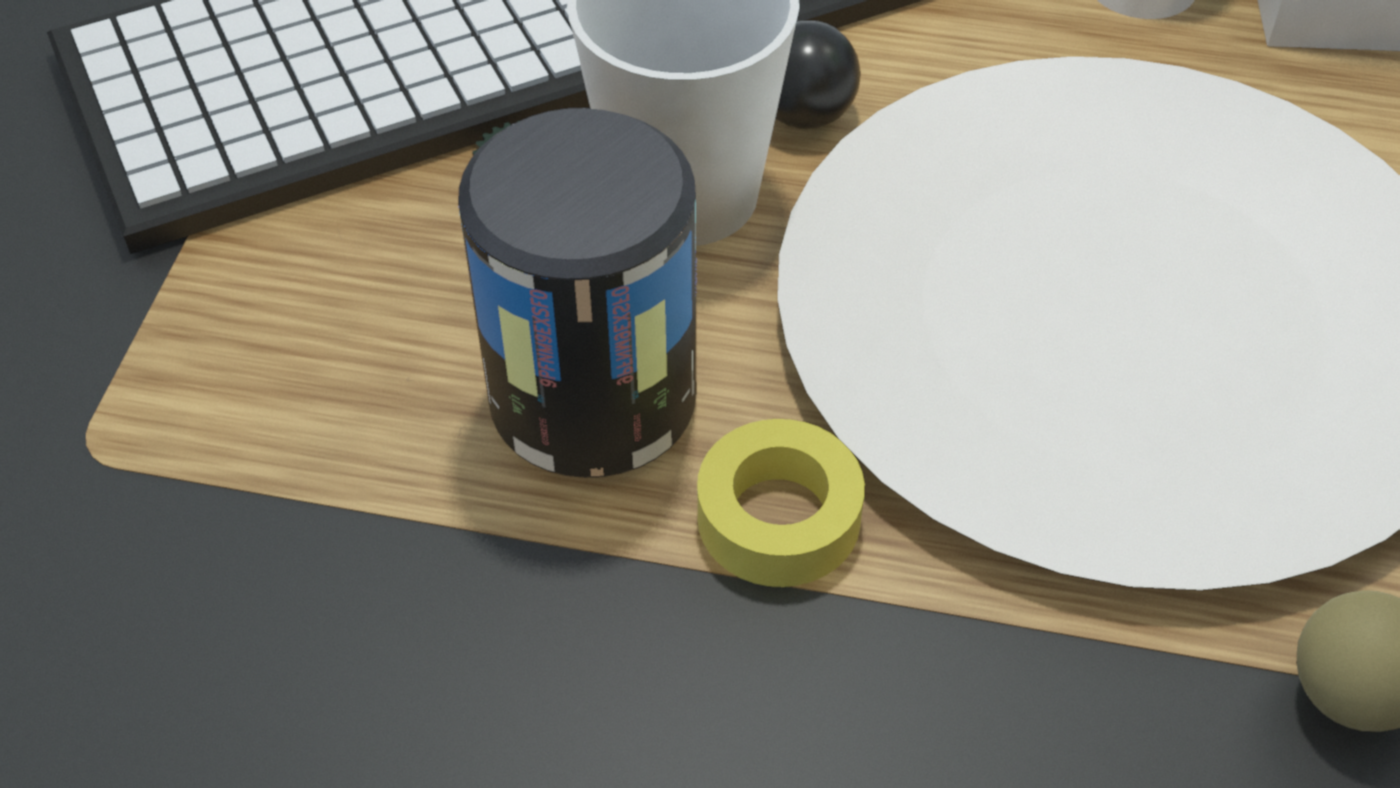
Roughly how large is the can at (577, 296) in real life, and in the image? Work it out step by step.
Actual span ≈ 12.5 cm
Edges: (576, 108), (579, 476)
Span in the image = √((579 - 576)² + (476 - 108)²) = 368 px
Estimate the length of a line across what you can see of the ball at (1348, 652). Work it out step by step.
Actual span ≈ 4.0 cm
Edges: (1348, 593), (1348, 727)
Span in the image = 727 - 593 = 134 px
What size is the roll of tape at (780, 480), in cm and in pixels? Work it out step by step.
Actual span ≈ 5.9 cm
Edges: (780, 419), (780, 586)
Span in the image = 586 - 419 = 167 px
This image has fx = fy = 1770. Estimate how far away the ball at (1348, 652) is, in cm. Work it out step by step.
Depth = focal length × actual span / span in the image = 1770 × 4.0 / 134 = 52.8 cm
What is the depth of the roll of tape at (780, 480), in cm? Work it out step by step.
Depth = focal length × actual span / span in the image = 1770 × 5.9 / 167 = 62.5 cm
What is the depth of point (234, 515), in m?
0.61
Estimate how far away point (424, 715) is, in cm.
55.8
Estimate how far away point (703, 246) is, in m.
0.68
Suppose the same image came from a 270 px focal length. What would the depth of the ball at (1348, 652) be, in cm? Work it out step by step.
Depth = focal length × actual span / span in the image = 270 × 4.0 / 134 = 8.1 cm
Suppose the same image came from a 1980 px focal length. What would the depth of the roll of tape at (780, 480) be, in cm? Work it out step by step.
Depth = focal length × actual span / span in the image = 1980 × 5.9 / 167 = 70.0 cm
